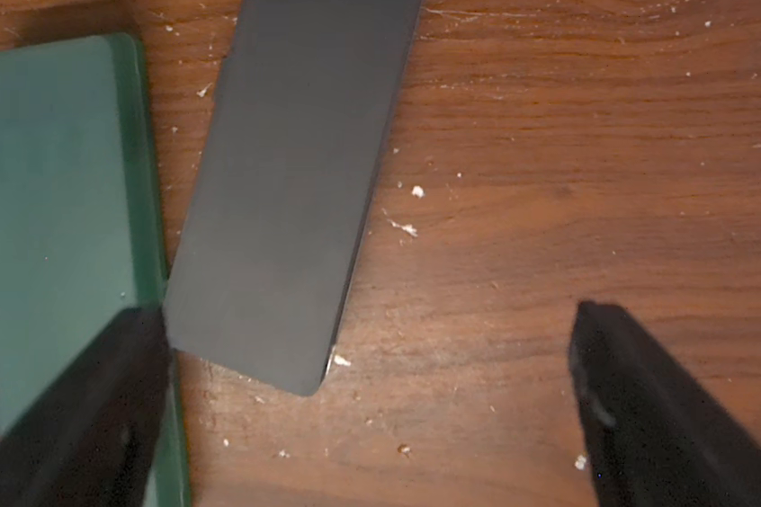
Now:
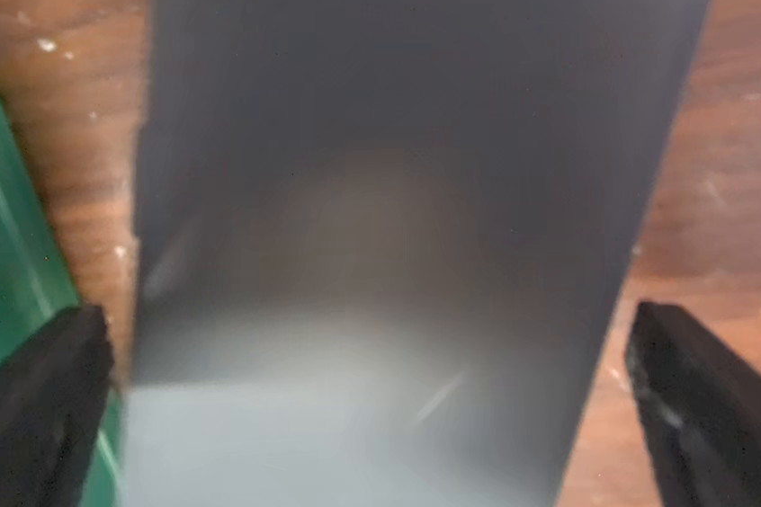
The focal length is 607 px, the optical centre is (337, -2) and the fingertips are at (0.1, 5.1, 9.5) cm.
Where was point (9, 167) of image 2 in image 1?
[140, 80]
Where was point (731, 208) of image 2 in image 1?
[431, 134]
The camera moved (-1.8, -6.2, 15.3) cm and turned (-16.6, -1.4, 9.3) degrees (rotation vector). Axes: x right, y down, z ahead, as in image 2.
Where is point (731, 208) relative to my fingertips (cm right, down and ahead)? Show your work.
Same point in image 1: (431, 134)
Lens distortion: small
Corrected for the turn = (431, 134) rotated by (16.6, 1.4, -9.3) degrees = (451, -61)
Parallax in x = 451 - 731 = -280 px
Pixels from centre = 451 - 337 = 114 px
Depth = (focal length * move right - pixels from centre * move ahead) / parallax = (607 * (-1.8) - 114 * 15.3) / (-280) = (-1092.6 - 1744.2) / (-280) = -2836.8 / (-280) = 10.1 cm
Right of the camera: about 6.6 cm
Down from the camera: about 3.3 cm
From the fingertips = (right, down, depth) - fingertips = (6.6, 3.3, 10.1) - (0.1, 5.1, 9.5) = (6.5, -1.8, 0.6) cm
Would closing now pinch that exact spot? no
